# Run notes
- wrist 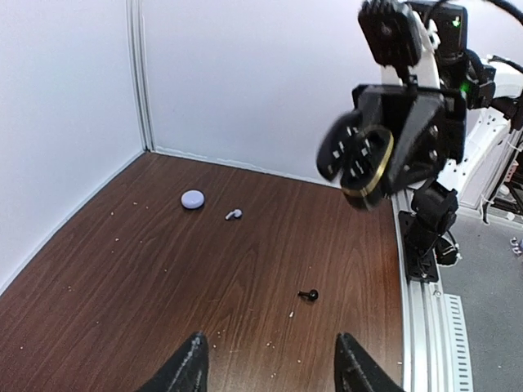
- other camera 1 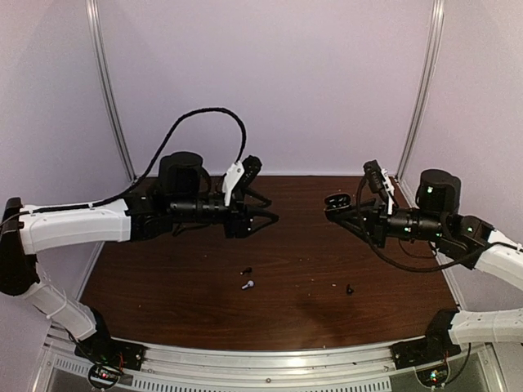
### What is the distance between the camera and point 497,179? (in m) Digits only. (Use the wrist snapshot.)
0.556

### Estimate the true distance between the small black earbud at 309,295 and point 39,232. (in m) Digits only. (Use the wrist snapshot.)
0.567

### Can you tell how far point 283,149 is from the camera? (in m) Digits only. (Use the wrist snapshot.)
0.707

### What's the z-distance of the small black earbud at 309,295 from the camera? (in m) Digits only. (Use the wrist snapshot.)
0.417

